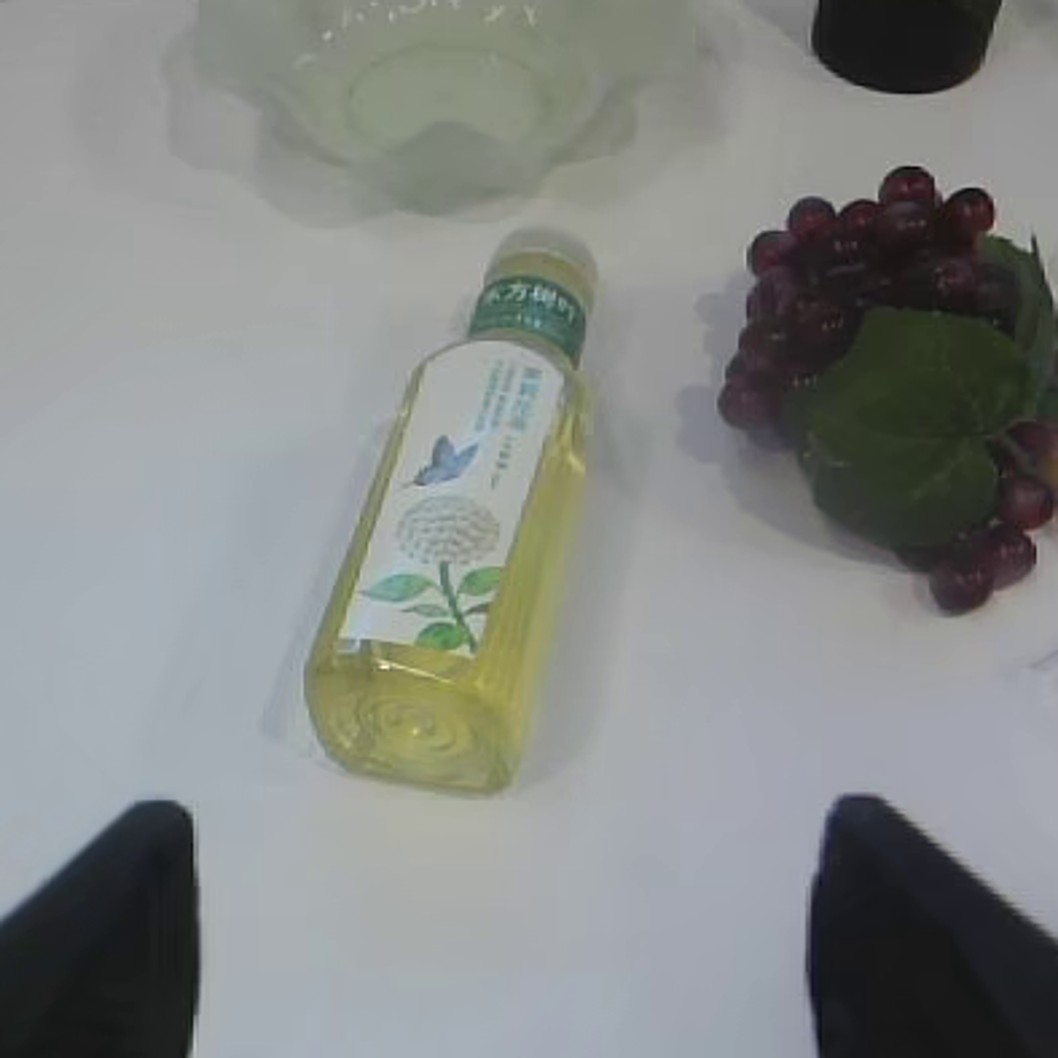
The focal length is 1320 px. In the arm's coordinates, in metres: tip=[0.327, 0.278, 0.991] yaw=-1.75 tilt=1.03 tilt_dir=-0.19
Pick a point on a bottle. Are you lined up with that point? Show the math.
Bottle: pixel (439, 624)
Where the gripper would land, going straight down: below the image
Offset right in the image ≈ -0.011 m
Offset up in the image ≈ 0.149 m
Image right, in the arm's axes = (cos(yaw), sin(yaw)) = (cos(-1.75), sin(-1.75)) = (-0.178, -0.984)
Image up, in the arm's axes = (-sin(yaw), cos(yaw)) = (0.984, -0.178)
Move = offset right × image right + offset up × image up = -0.011 × (-0.178, -0.984) + 0.149 × (0.984, -0.178) = (0.149, -0.016) m
Goal = tip + move = (0.327, 0.278) + (0.149, -0.016) = (0.476, 0.262) m
Length of the move = √(0.149² + (-0.016)²) = 0.150 m
Lined up (within 0.02 m)? 0.150 ≥ 0.02, so no
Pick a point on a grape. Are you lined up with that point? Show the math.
Grape: pixel (1024, 498)
Where the gripper would land, going straight down: below the image
Offset right in the image ≈ 0.172 m
Offset up in the image ≈ 0.220 m
Image right, in the arm's axes = (cos(yaw), sin(yaw)) = (cos(-1.75), sin(-1.75)) = (-0.178, -0.984)
Image up, in the arm's axes = (-sin(yaw), cos(yaw)) = (0.984, -0.178)
Move = offset right × image right + offset up × image up = 0.172 × (-0.178, -0.984) + 0.220 × (0.984, -0.178) = (0.186, -0.208) m
Goal = tip + move = (0.327, 0.278) + (0.186, -0.208) = (0.513, 0.070) m
Length of the move = √(0.186² + (-0.208)²) = 0.279 m
Lined up (within 0.02 m)? 0.279 ≥ 0.02, so no
